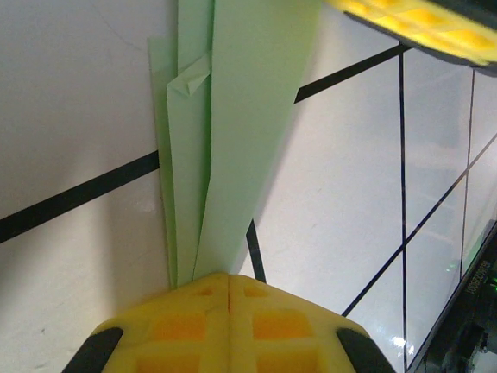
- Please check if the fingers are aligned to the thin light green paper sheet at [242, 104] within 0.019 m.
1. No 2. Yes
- 1. No
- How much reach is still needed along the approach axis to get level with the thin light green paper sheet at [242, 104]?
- 18 mm
